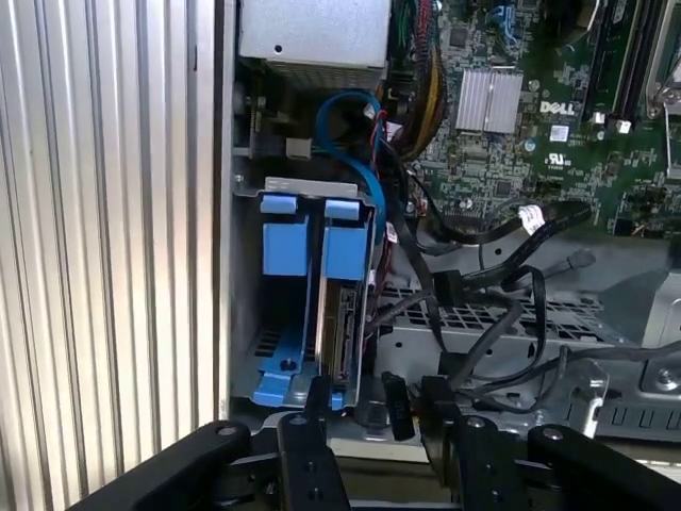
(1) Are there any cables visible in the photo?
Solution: Yes, there are several.
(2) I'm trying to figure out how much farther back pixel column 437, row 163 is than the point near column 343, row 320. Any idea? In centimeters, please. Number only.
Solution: 10.3
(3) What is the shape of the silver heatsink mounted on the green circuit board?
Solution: The heatsink appears roughly rectangular, with parallel ridges.
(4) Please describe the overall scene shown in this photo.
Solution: The photo shows the open interior of a computer, with a green circuit board at the upper right, a metal bay holding blue plastic parts near the centre, and numerous black cables. A ridged, light-coloured metallic surface occupies the left side. The black jaws of a gripper extend into view from the bottom edge.
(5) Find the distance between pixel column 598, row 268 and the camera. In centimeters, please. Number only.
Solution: 35.5
